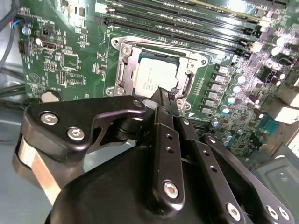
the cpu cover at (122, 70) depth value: 195 millimeters
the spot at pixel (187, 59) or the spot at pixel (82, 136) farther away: the spot at pixel (187, 59)
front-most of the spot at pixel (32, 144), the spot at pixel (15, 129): the spot at pixel (32, 144)
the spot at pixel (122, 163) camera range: 74 millimeters
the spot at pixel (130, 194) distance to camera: 63 millimeters
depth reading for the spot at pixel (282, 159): 207 millimeters
